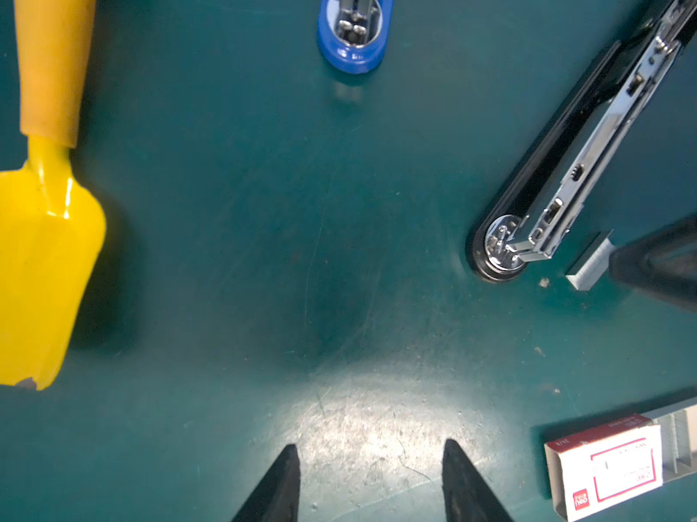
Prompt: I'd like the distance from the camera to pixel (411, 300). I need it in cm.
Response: Roughly 16.3 cm

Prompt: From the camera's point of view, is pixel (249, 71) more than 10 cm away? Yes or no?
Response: Yes

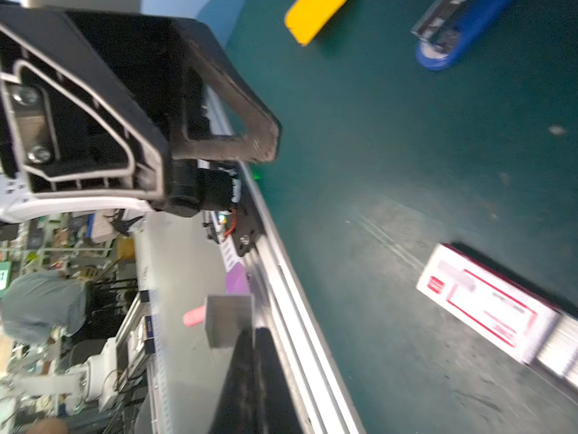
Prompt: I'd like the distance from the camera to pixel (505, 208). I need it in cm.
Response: Roughly 23.2 cm

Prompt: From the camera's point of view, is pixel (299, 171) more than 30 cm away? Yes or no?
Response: Yes

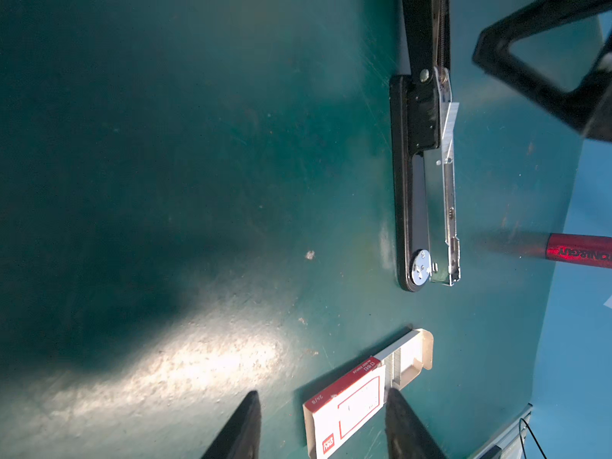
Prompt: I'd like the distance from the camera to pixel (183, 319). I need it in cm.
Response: Roughly 12.0 cm

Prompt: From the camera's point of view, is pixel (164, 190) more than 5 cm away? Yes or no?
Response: Yes

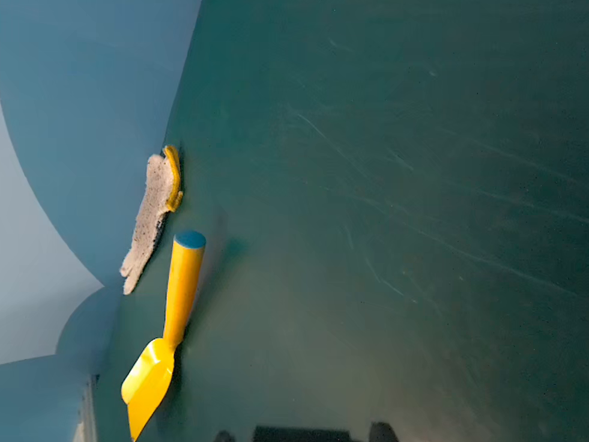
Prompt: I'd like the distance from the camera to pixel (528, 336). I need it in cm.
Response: Roughly 13.2 cm

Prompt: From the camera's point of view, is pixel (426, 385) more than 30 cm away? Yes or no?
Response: No

